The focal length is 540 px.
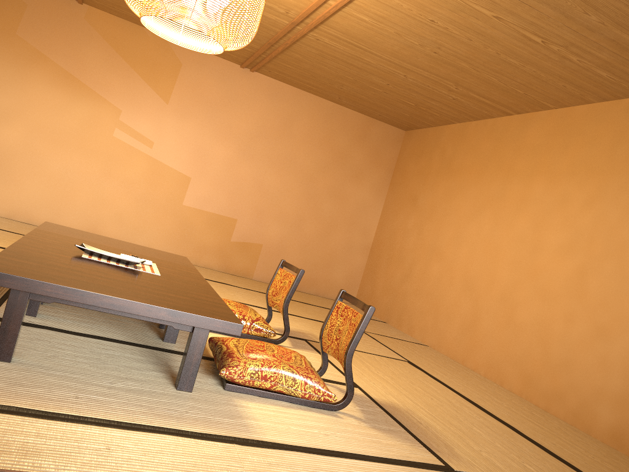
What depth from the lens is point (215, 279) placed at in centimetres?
598

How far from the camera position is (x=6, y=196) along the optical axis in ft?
19.5

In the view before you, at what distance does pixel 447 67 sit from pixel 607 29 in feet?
5.06

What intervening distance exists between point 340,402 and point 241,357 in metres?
0.54

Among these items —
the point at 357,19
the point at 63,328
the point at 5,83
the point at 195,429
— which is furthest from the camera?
the point at 5,83

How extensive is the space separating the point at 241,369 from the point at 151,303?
1.82 feet

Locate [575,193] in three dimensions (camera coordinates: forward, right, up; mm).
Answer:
(4468, 2139, 435)

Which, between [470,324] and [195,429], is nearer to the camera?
[195,429]

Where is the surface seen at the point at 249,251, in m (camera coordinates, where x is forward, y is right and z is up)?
(6.96, -0.84, -0.05)

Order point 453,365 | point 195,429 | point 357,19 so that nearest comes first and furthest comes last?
point 195,429
point 357,19
point 453,365

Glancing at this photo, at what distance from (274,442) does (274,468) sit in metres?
0.21

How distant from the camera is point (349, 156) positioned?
7.26 meters

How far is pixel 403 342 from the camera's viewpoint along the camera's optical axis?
18.0ft

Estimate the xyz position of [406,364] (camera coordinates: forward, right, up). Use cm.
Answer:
(437, 74, -95)

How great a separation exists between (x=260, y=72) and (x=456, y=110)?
7.98 feet

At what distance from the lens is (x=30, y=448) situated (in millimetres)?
1535

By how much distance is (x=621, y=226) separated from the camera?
3988mm

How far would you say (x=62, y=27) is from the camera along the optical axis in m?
5.94

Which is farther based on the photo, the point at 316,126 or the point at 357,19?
the point at 316,126

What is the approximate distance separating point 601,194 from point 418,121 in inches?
116

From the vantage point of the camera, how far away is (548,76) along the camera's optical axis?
168 inches

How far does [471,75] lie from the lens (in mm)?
4717

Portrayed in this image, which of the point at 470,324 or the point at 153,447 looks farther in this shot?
the point at 470,324
